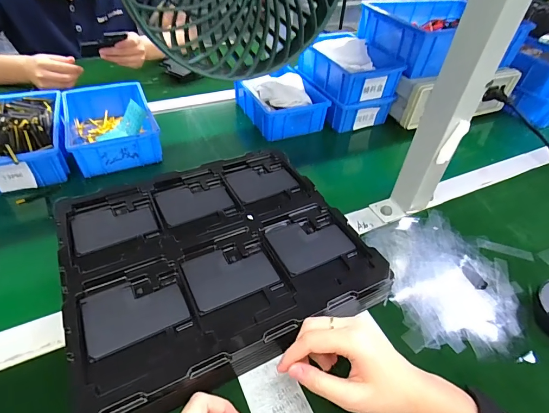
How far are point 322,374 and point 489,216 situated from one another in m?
0.422

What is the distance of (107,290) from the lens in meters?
0.339

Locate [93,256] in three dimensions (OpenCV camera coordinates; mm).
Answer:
(-200, 55, 368)

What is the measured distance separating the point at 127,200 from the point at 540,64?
2.860 feet

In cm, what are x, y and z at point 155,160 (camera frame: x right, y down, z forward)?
(-20.1, -7.8, 56.5)

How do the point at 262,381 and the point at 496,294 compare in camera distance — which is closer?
the point at 262,381

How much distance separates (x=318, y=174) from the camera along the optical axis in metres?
0.741

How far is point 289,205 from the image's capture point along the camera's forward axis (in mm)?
446

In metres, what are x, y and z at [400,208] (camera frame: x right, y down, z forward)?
(0.191, 0.004, 0.506)

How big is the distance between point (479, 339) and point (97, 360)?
392mm

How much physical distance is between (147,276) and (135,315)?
0.044 meters

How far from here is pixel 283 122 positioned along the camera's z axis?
0.623m

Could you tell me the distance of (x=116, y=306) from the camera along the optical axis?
328 millimetres

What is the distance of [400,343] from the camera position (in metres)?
0.361

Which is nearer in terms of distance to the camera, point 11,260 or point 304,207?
point 304,207

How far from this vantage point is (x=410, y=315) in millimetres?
386

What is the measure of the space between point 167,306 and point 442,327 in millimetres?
304

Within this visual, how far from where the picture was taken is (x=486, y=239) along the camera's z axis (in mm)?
483

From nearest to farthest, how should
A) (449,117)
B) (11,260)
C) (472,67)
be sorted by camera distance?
(472,67) < (449,117) < (11,260)

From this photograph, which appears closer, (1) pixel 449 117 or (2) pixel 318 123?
(1) pixel 449 117

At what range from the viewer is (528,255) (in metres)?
0.469

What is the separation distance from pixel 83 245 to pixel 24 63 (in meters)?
0.539

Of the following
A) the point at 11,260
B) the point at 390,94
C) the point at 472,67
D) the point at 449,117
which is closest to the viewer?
the point at 472,67
